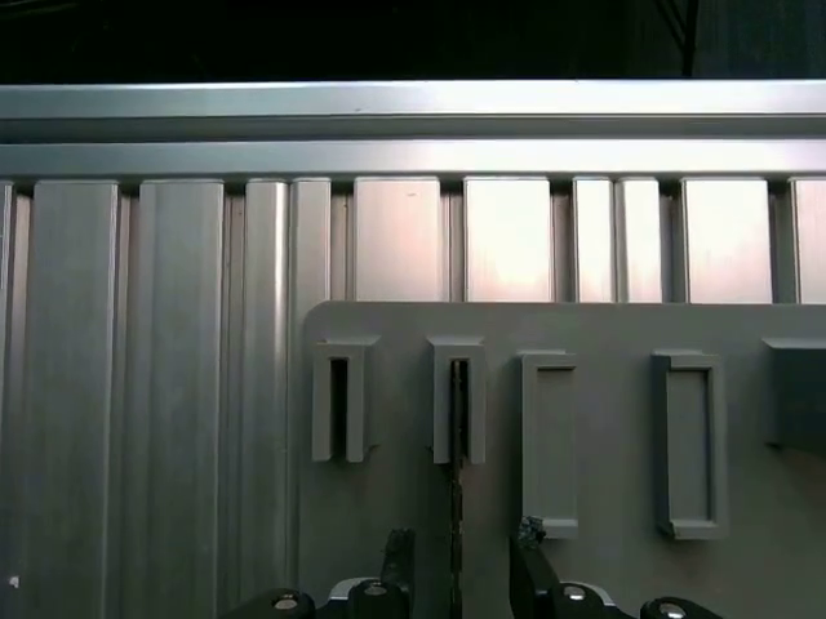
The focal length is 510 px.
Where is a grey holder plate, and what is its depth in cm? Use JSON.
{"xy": [624, 422], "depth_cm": 17.4}
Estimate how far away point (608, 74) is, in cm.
101.2
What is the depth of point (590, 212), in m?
0.184
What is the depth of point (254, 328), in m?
0.181
